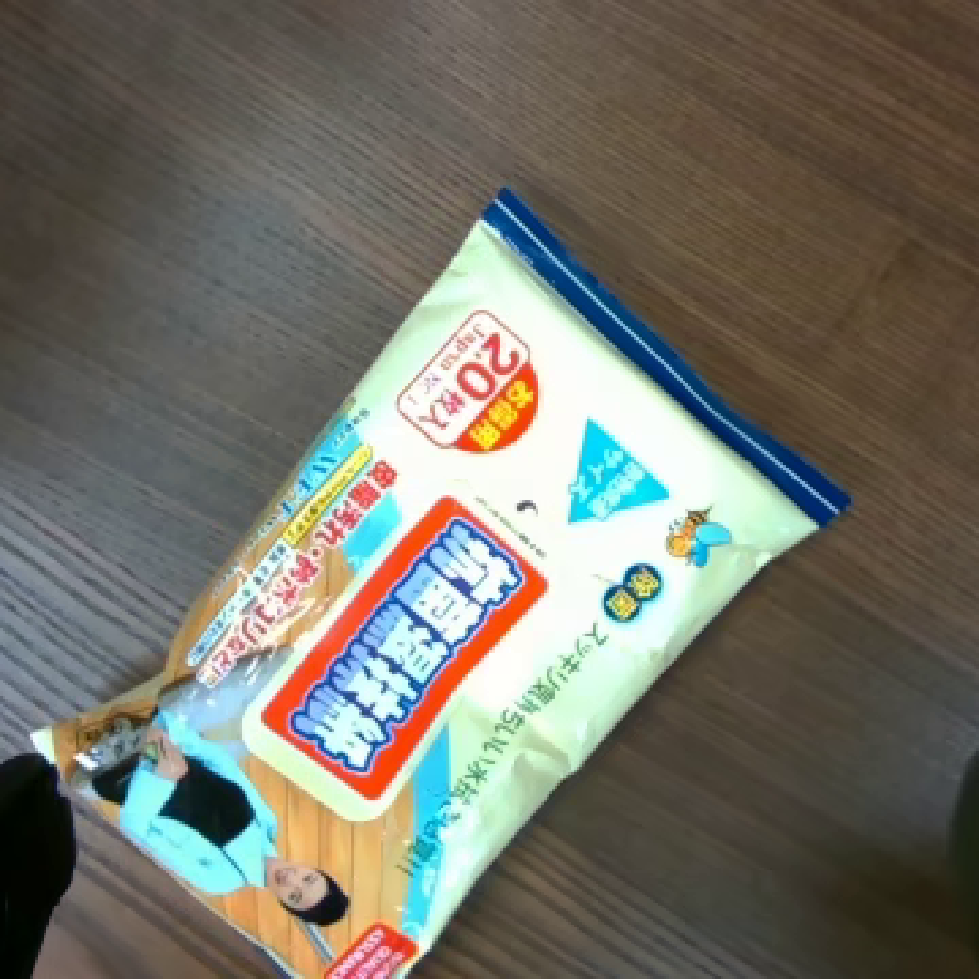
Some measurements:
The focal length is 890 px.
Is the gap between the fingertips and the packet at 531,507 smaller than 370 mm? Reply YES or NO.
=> YES
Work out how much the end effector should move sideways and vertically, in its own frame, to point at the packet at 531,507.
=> right 7 mm, down 45 mm
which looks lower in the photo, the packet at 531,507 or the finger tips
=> the finger tips
